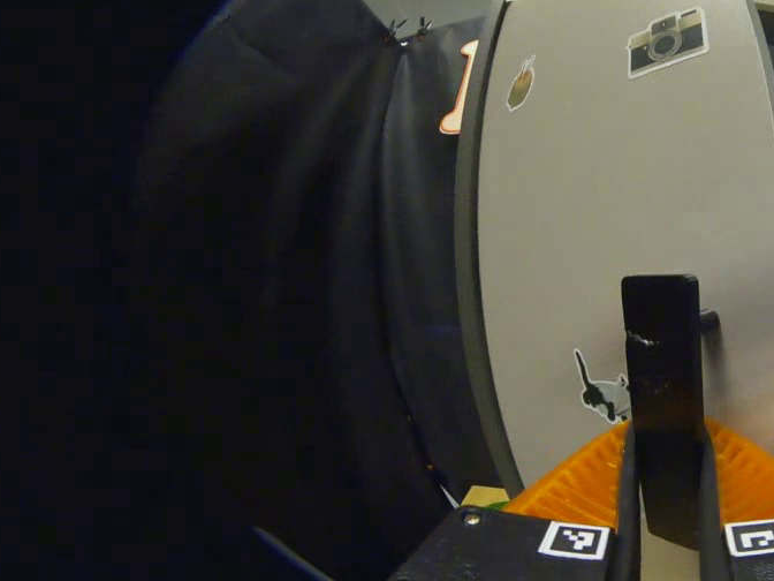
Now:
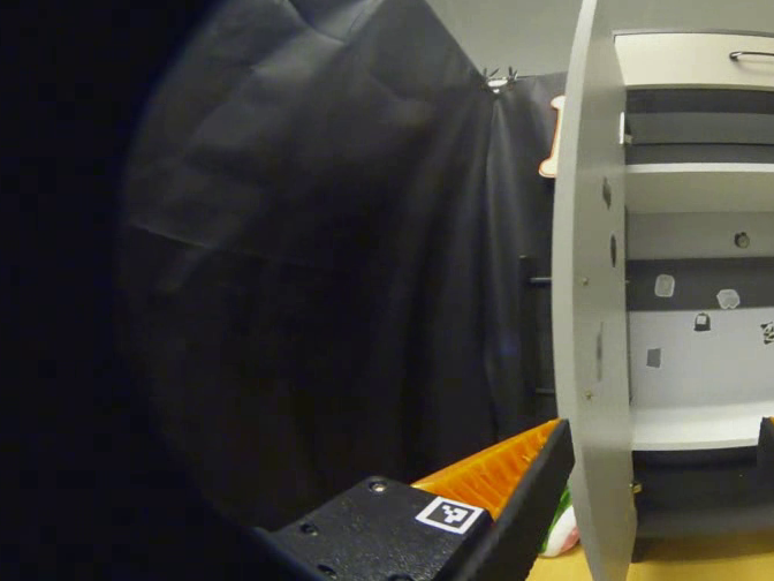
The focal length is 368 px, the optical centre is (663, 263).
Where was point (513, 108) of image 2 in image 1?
[419, 62]
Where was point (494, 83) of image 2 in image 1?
[402, 35]
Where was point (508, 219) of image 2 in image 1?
[406, 190]
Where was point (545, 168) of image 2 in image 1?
[447, 125]
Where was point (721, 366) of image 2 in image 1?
hidden
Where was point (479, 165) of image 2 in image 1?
[376, 128]
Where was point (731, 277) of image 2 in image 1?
hidden
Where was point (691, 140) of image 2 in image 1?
hidden
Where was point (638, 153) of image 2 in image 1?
hidden
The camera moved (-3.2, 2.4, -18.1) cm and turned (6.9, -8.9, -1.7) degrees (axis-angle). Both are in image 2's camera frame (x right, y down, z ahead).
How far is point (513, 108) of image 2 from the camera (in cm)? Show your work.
Same point in image 1: (419, 62)
Lens distortion: too large to triangulate
Estimated depth ≈ 100.0 cm
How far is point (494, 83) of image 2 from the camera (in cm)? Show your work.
Same point in image 1: (402, 35)
Lens distortion: too large to triangulate
Estimated depth ≈ 98.3 cm
